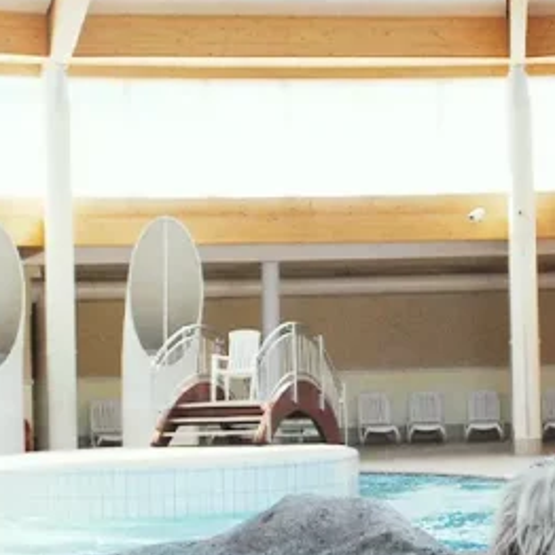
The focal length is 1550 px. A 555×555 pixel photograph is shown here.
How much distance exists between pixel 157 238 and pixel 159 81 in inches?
98.5

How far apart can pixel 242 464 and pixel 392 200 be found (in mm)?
7397

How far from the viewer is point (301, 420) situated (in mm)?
21662

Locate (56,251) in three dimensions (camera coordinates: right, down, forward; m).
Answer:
(-2.36, -0.28, 16.50)

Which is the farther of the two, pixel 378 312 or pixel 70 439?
pixel 378 312

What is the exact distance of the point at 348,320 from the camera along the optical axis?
2163 cm

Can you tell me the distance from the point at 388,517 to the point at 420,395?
49.3 ft

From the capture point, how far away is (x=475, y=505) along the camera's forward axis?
11644mm

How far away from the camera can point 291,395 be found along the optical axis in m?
14.2

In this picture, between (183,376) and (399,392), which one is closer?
(183,376)

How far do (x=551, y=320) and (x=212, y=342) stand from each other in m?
7.24

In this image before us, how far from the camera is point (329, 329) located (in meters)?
21.6

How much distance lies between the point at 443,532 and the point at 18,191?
8.83 m

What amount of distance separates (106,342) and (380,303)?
3.85 meters

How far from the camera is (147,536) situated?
962 cm

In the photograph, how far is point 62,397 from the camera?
16.4 metres

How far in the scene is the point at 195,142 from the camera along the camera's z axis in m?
18.0

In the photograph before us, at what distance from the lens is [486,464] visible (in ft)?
51.7

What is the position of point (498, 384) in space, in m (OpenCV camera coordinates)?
(3.10, 1.50, 21.84)

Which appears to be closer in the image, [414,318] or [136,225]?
[136,225]

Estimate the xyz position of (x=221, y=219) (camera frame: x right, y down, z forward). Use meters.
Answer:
(-0.63, -0.65, 17.36)
